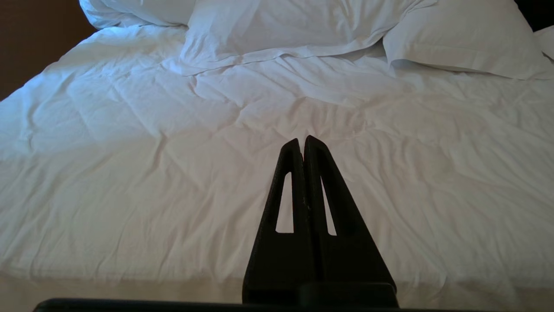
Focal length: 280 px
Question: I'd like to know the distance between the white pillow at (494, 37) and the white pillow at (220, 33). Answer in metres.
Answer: 0.758

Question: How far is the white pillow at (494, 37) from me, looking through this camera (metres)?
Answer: 0.741

